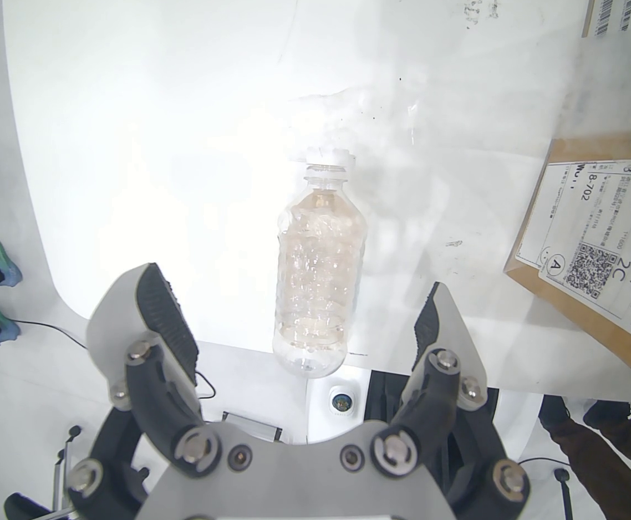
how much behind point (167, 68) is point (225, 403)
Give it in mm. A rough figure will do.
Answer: approximately 962 mm
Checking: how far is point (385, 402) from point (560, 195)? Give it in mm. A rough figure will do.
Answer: approximately 681 mm
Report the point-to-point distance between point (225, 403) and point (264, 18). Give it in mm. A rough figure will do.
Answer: approximately 1349 mm
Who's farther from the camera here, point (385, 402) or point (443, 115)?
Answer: point (385, 402)
